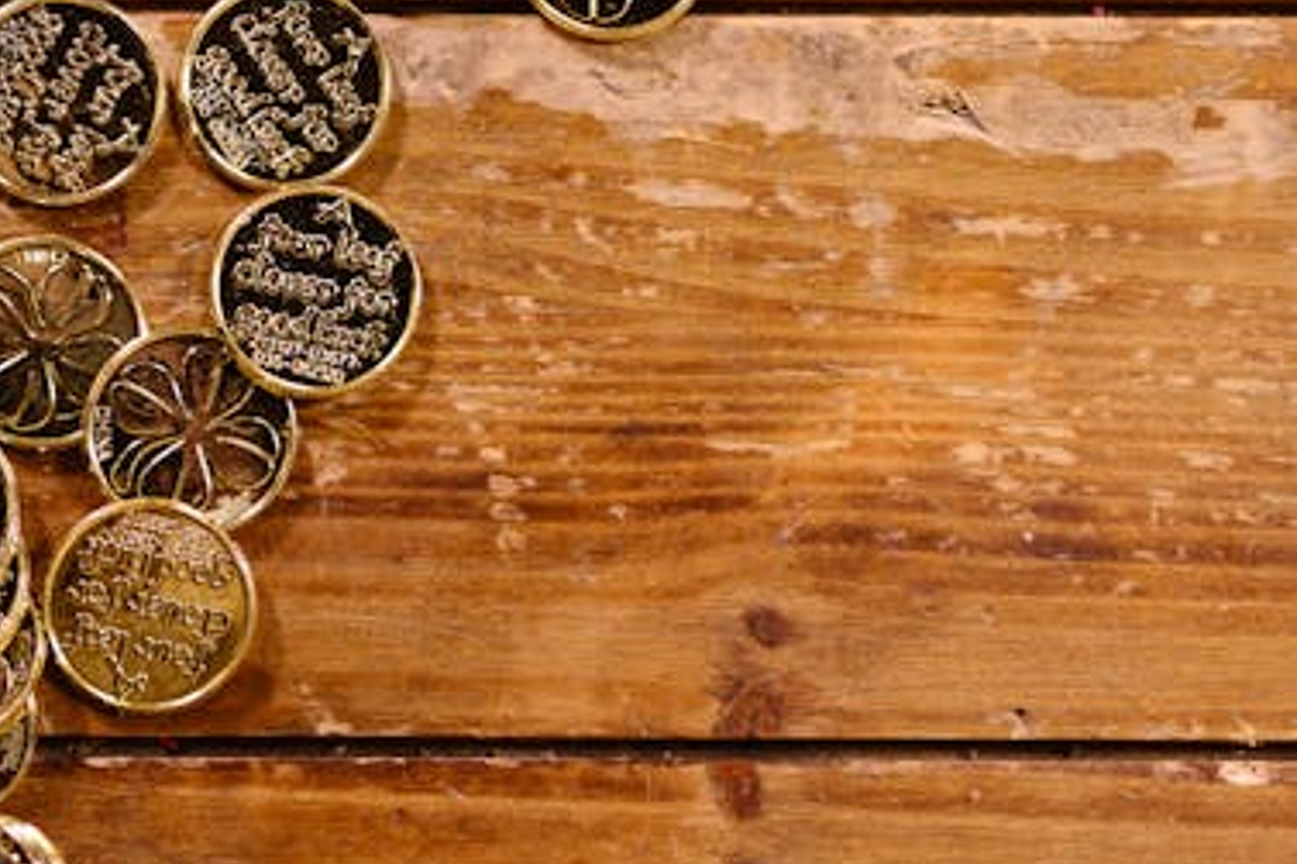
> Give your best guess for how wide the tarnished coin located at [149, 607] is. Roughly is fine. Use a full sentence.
Edge to edge, the tarnished coin located at [149, 607] spans 3 cm.
